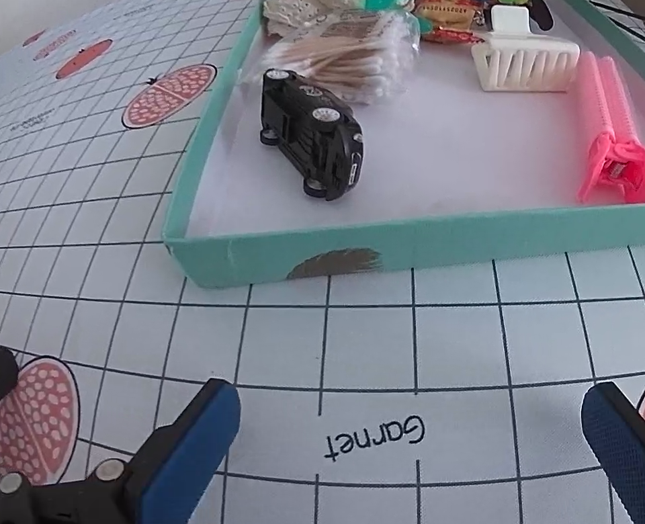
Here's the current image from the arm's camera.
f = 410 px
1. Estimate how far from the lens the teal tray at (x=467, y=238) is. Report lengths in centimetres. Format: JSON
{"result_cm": 12.5}
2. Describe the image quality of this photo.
The photo is evenly lit but a little soft and grainy.
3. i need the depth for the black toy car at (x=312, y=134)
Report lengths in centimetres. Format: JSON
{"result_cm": 15.3}
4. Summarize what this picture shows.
A robot gripper's two fingers are in front of a shallow container holding a toy vehicle, a bag of cotton swabs, hair clips and other small items.
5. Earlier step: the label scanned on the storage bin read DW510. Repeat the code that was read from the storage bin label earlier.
DW510
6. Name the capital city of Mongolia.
Ulaanbaatar
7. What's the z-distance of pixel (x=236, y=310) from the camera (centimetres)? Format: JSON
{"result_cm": 14.5}
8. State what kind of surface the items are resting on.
They sit on a white covering with a dark grid and printed red fruit.
